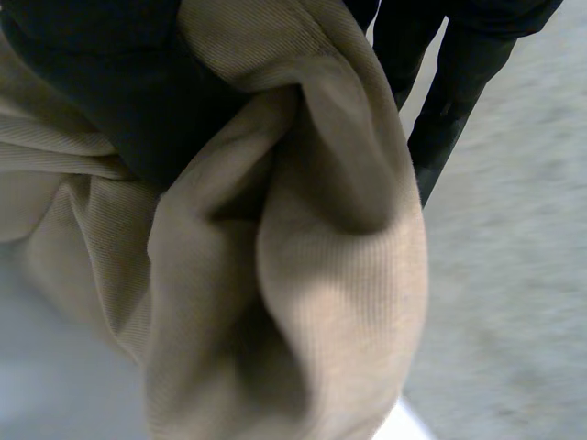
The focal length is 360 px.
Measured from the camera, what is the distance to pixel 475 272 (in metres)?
0.599

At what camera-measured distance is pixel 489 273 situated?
590 millimetres

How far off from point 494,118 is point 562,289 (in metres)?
0.288

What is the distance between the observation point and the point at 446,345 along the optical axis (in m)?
0.607

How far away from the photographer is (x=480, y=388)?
580 millimetres

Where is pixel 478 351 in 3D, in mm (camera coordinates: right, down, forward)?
(307, 220, 586)

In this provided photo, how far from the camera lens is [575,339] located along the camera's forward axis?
535 mm

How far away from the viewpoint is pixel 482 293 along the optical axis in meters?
0.591

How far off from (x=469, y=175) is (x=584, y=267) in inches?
8.43

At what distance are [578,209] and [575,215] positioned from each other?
0.034 feet

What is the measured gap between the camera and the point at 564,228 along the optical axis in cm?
55.0

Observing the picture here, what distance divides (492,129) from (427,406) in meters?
0.477

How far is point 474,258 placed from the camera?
0.601 m

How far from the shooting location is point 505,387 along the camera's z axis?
56.6 cm

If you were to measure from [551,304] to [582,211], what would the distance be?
0.492 feet

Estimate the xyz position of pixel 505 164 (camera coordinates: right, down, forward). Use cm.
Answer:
(35.2, -8.6, 58.6)

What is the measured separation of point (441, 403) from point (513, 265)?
258mm

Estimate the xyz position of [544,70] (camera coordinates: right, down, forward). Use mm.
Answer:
(398, -230, 560)
